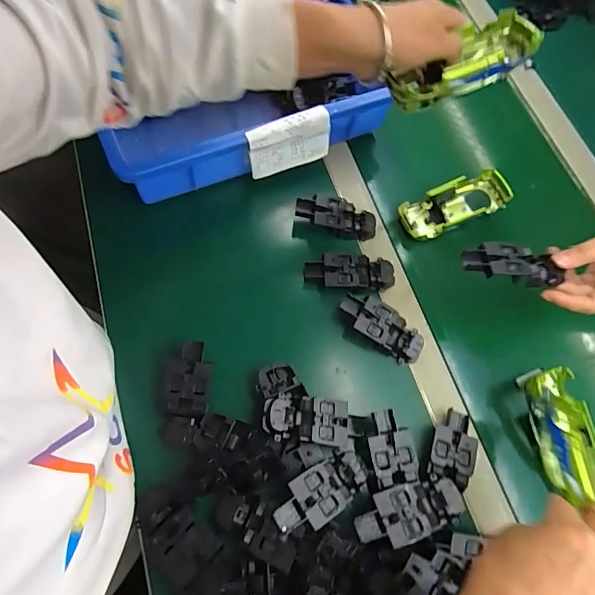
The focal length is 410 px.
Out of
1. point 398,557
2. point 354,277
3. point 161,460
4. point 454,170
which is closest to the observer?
point 398,557

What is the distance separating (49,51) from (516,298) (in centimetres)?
50.7

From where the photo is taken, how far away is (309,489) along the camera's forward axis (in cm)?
35.1

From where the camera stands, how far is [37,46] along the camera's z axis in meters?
0.268

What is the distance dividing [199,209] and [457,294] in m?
0.340

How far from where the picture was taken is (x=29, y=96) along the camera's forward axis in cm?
27.3

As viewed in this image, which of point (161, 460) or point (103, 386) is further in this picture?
point (161, 460)

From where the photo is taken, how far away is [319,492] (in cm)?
35.3

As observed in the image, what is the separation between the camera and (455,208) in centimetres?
53.4

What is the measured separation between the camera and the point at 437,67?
386mm

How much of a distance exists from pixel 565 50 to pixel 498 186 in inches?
15.36

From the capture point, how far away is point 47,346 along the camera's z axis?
261 millimetres

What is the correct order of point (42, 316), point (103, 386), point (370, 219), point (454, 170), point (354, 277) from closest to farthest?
point (42, 316), point (103, 386), point (354, 277), point (370, 219), point (454, 170)

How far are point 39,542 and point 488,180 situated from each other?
1.861 ft

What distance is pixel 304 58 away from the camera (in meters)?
0.353

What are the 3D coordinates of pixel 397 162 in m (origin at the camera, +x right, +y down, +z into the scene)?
(0.142, -0.190, 0.582)

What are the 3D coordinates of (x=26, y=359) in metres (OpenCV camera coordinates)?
(-0.162, 0.037, 0.241)

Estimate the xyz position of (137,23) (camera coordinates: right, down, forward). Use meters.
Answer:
(-0.117, -0.200, 0.305)

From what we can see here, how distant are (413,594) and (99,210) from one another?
1.593 ft

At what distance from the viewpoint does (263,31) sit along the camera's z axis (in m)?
0.325

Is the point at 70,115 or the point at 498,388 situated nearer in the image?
the point at 70,115

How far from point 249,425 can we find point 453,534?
0.206 metres

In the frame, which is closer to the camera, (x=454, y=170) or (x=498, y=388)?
(x=498, y=388)
